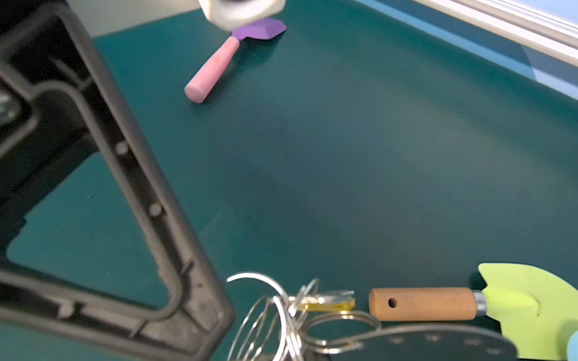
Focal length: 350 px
> Which is closer to where the photo was taken from, pixel (453, 311) or pixel (82, 144)?
Pixel (82, 144).
> depth of pixel (577, 349)
24.9 cm.
> Could you check if the tabletop located at (396, 153) is closer to the camera than 22 cm? (yes/no)
No.
> what depth is pixel (19, 126) at
7.9 cm.
> Distance, the tabletop located at (396, 153) to pixel (19, 126)?
35.6 cm.
> How far is pixel (529, 106) from me, looking through this camera?
42.6 cm.
> How far does pixel (64, 74) lie from the point of view of this shot?
8.3 cm.
